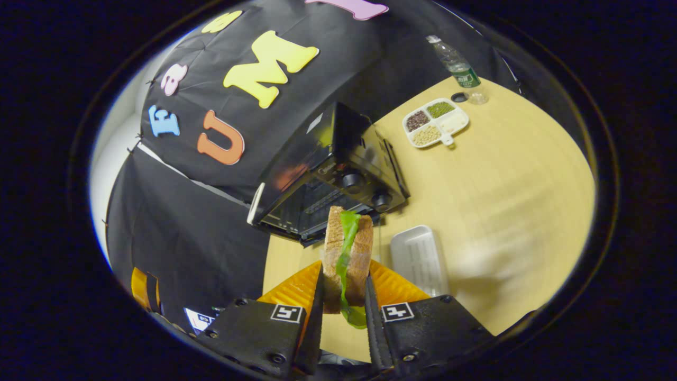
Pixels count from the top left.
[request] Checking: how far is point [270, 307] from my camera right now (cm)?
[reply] 6.1 cm.
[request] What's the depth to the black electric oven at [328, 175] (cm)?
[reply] 22.9 cm.
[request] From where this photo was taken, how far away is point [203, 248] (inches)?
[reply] 32.8 in.
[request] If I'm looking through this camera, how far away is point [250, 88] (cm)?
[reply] 44.6 cm.
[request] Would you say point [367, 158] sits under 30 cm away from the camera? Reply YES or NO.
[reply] YES.
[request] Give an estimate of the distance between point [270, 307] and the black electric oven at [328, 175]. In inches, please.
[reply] 7.6 in.
